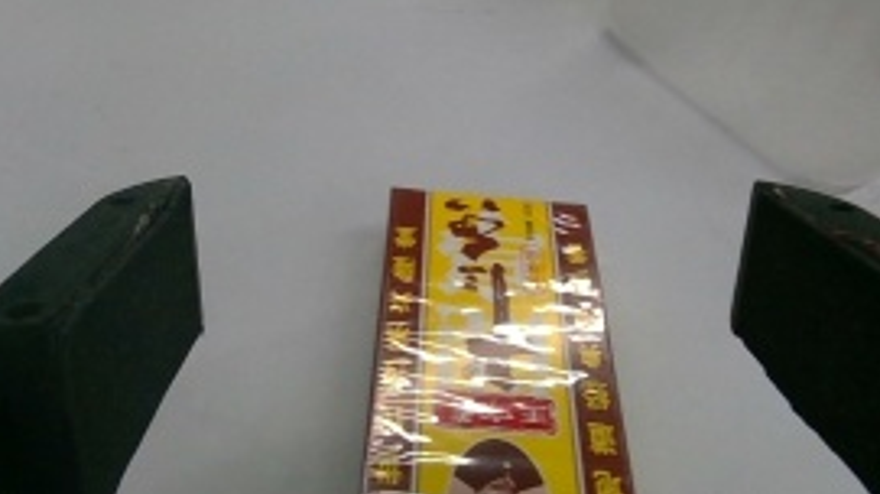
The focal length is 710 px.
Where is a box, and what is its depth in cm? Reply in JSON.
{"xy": [498, 492], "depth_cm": 15.1}
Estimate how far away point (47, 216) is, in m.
0.226
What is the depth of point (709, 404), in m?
0.195
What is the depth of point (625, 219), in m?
0.242
